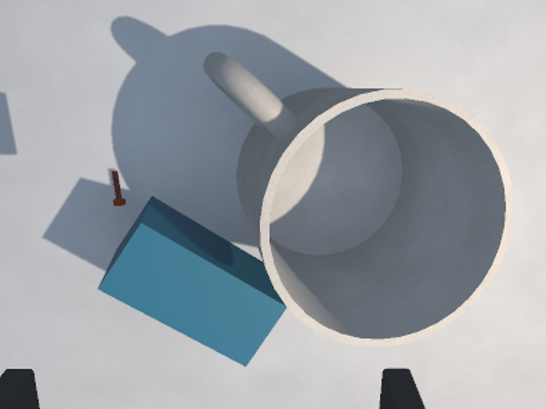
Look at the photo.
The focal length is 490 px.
<question>Find the distance between the bolt at (118, 191) and the camera. (in centimeters) Don't use digits.</question>
<answer>Twenty-three centimetres</answer>
<question>How far back from the lens is the mug at (369, 205)? (in centimeters) Don't use digits.</question>
<answer>Twenty-six centimetres</answer>
<question>Nearer to camera: the block at (194, 282), or the spot at (371, 160)?</question>
<answer>The block at (194, 282)</answer>
<question>Is the spot at (24, 0) farther from the camera than the spot at (354, 243), or is it the other way around?</question>
<answer>The spot at (354, 243)</answer>
<question>From this vantage point, how far off is the spot at (96, 282)? (in centimeters) Don't use digits.</question>
<answer>Twenty-five centimetres</answer>
<question>Depth to the spot at (125, 300), please. (in centimeters) Don't use digits.</question>
<answer>Twenty centimetres</answer>
<question>Estimate how far from the lens the spot at (24, 73) is. (in centimeters) Don't use digits.</question>
<answer>Twenty-two centimetres</answer>
